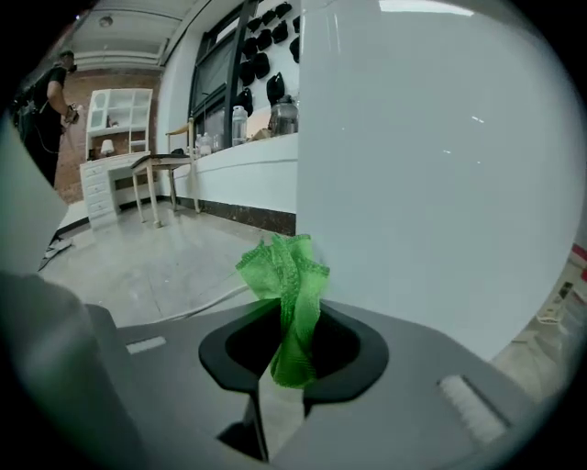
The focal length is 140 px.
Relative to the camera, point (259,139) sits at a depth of 62.8 cm.
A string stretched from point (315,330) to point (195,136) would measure 215.1 cm.
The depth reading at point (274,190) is 52.3 cm.
